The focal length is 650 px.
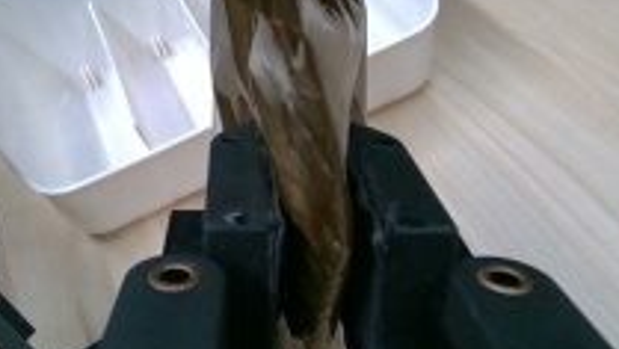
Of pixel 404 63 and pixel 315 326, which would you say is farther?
pixel 404 63

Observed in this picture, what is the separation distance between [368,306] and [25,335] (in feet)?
0.687

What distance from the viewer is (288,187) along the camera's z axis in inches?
3.25

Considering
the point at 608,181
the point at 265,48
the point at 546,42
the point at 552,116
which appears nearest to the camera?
the point at 265,48

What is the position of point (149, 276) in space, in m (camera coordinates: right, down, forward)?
(-0.017, 0.011, 0.069)

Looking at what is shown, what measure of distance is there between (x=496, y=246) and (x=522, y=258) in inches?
0.47

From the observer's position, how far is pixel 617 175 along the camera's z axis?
1.025ft

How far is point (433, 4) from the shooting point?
1.070 ft

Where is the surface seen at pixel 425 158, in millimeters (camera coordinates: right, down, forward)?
(58, -9, 337)

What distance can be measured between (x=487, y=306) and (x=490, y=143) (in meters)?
0.280

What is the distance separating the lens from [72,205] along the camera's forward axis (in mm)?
303

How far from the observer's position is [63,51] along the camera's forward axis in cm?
38.7

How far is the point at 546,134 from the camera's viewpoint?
0.334 meters

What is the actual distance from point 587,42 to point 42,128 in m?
0.314

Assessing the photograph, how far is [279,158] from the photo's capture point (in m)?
0.083

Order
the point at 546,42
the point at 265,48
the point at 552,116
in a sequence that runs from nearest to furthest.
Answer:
the point at 265,48 < the point at 552,116 < the point at 546,42

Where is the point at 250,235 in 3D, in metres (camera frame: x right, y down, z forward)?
(-0.007, 0.007, 0.075)

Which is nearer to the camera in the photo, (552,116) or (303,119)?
(303,119)

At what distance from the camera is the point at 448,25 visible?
39.9cm

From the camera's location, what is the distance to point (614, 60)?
35.8 centimetres

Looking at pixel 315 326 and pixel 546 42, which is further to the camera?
pixel 546 42

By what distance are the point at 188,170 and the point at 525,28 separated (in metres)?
0.214

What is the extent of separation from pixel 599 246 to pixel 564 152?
0.053 meters
